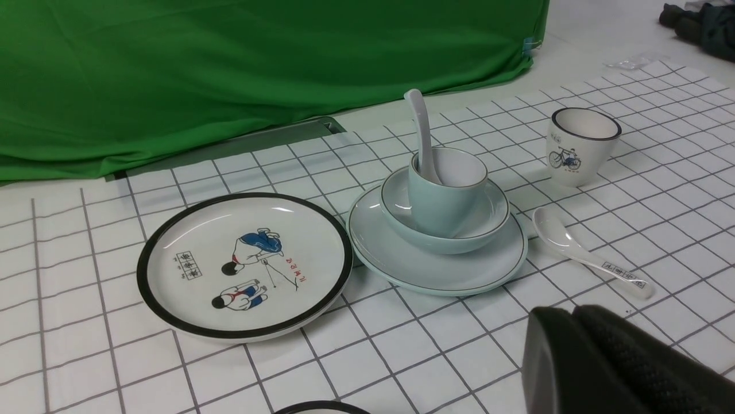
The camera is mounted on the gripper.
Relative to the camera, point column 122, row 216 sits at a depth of 53.4 cm.
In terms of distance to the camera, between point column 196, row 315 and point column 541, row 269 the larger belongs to point column 541, row 269.
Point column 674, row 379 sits 8.8 cm from the camera.
